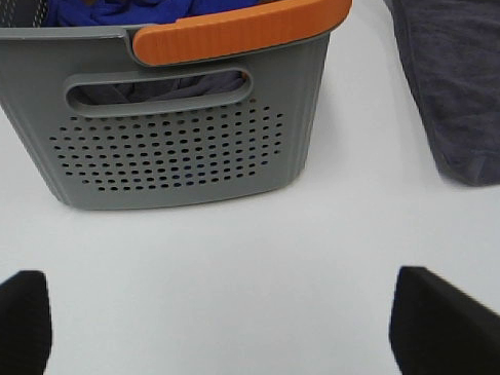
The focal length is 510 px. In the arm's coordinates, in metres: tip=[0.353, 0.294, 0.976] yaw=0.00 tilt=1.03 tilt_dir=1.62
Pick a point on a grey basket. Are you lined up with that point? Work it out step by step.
Grey basket: at (170, 143)
Where the gripper would land if it went straight down: below the image
Offset right in the image ≈ -0.044 m
Offset up in the image ≈ 0.194 m
Image right, in the arm's axes = (cos(yaw), sin(yaw)) = (cos(0.00), sin(0.00)) = (1.000, 0.000)
Image up, in the arm's axes = (-sin(yaw), cos(yaw)) = (0.000, 1.000)
Move = offset right × image right + offset up × image up = -0.044 × (1.000, 0.000) + 0.194 × (0.000, 1.000) = (-0.044, 0.194) m
Target = tip + move = (0.353, 0.294) + (-0.044, 0.194) = (0.309, 0.488) m
Distance to move = √((-0.044)² + 0.194²) = 0.199 m
Lined up (within 0.02 m)? 0.199 ≥ 0.02, so no
